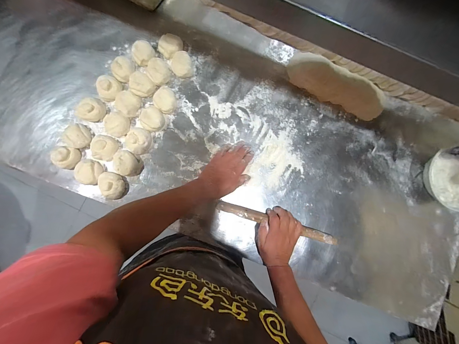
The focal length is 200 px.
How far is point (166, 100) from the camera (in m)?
0.487
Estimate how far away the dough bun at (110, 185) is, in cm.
48.5
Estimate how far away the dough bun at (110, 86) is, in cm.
48.5
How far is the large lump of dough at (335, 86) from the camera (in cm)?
52.9
